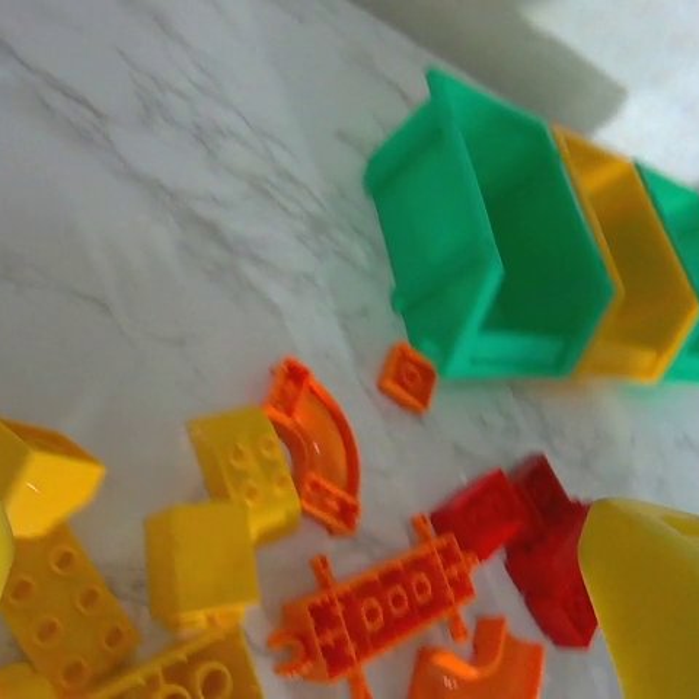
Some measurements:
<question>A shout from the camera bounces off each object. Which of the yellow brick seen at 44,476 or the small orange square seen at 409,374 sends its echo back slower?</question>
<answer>the small orange square</answer>
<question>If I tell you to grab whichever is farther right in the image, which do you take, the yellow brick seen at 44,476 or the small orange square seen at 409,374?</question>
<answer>the small orange square</answer>
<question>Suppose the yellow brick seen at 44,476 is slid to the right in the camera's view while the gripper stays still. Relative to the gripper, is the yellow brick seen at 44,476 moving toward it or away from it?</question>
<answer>toward it</answer>
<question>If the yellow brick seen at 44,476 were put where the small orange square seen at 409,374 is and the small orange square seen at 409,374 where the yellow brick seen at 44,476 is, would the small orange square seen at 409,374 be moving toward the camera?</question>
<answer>yes</answer>
